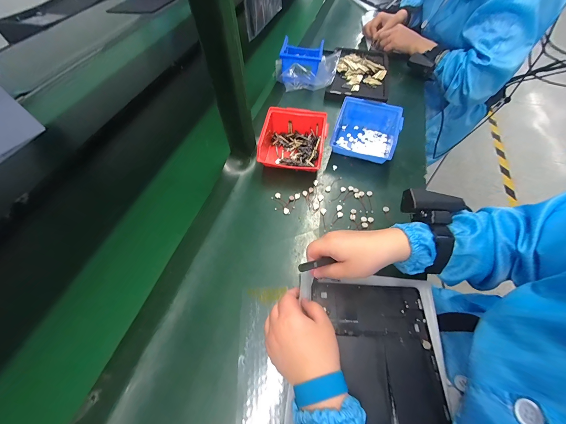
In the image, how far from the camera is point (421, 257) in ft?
0.965

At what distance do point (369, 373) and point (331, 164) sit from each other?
358 mm

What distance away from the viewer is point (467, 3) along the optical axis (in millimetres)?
574

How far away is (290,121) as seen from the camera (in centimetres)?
51.4

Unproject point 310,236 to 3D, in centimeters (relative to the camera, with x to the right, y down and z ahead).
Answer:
(4.6, 4.2, 41.1)

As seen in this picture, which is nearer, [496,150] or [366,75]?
[366,75]

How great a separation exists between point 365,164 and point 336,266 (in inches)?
10.51

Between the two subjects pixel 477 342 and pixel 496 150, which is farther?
pixel 496 150

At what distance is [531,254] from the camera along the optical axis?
0.265 metres

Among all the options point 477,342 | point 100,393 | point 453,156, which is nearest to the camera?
point 477,342

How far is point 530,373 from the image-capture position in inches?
8.23

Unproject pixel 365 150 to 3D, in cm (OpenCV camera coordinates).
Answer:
(17.6, -13.1, 52.0)

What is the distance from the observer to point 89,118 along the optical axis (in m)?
0.752

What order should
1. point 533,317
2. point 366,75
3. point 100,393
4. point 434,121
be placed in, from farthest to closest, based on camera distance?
point 434,121, point 366,75, point 100,393, point 533,317

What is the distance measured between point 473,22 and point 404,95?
204 millimetres

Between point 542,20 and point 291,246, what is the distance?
2.209 feet

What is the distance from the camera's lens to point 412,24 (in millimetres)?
782

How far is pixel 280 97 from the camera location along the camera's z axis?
2.069ft

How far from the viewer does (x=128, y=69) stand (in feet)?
2.461

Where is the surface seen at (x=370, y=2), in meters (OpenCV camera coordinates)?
(0.346, -0.832, 0.967)

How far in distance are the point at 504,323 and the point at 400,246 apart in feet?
0.387

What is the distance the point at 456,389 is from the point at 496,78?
25.35 inches

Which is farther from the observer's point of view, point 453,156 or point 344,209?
point 453,156
